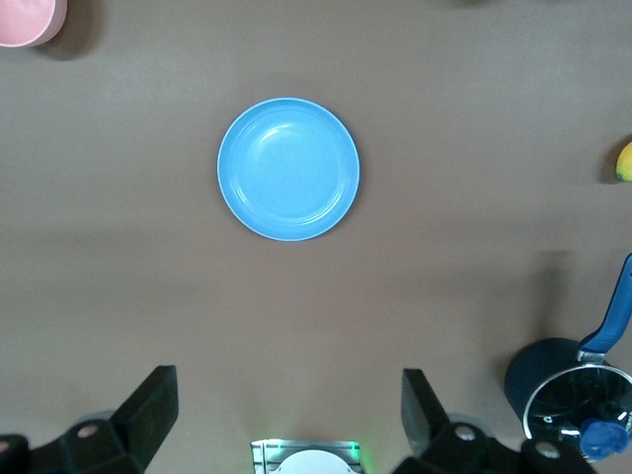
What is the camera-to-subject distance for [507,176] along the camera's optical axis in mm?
545

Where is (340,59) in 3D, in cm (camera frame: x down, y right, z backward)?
(-24.1, 2.9, -51.3)

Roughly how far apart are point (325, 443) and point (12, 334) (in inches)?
22.51

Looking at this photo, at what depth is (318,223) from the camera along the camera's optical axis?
558 mm

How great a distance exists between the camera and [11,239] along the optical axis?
0.60 meters

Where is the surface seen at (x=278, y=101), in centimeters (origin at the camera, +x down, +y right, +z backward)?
(-18.3, -5.3, -50.9)

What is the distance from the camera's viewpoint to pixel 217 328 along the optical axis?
625 mm

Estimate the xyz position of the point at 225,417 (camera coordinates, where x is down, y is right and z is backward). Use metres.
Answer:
(0.315, -0.164, -0.670)

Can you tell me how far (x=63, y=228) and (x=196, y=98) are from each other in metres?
0.29

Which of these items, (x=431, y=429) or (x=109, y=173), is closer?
(x=431, y=429)

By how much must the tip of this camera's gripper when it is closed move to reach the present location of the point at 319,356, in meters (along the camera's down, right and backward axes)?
(0.136, 0.012, -0.468)

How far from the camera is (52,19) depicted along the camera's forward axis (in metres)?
0.48

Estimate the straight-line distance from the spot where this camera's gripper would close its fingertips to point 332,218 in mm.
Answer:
401

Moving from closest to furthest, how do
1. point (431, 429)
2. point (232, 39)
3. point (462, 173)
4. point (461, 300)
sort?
point (431, 429)
point (232, 39)
point (462, 173)
point (461, 300)

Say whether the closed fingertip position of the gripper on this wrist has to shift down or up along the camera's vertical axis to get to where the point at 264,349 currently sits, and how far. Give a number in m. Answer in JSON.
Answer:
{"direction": "down", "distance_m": 0.123}

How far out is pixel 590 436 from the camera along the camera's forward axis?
513 mm

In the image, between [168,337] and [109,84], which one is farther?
[168,337]

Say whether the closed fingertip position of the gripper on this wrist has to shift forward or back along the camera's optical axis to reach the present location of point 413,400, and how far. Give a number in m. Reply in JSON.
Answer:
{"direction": "back", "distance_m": 0.034}

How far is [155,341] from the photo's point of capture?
0.64 metres

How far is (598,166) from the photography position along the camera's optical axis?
536 millimetres

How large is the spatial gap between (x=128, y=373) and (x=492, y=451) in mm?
692

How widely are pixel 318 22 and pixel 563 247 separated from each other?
479mm

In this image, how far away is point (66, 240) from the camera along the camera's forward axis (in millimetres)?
596

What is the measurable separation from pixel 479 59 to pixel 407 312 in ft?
1.24

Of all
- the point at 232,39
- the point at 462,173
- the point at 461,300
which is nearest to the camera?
the point at 232,39

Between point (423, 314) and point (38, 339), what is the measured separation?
2.122 feet
